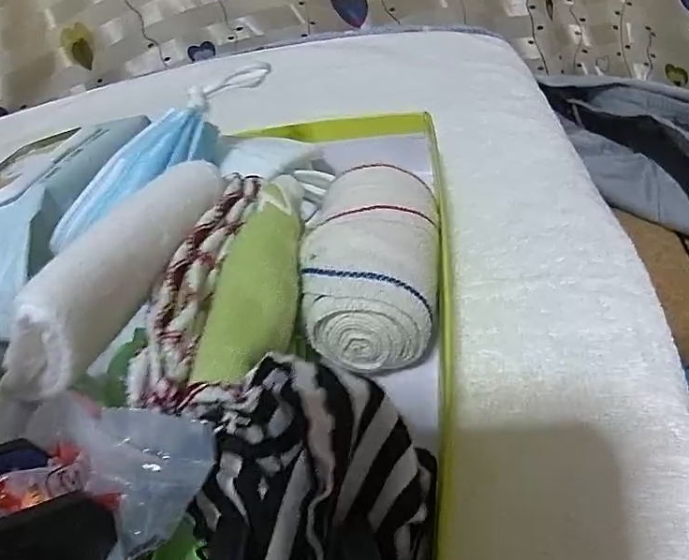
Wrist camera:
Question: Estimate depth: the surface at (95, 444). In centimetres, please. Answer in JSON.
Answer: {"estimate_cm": 11.4}

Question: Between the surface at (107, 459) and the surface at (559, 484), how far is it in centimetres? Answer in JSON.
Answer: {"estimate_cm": 12.4}

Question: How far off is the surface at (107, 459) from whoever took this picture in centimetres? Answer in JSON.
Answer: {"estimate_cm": 11.1}

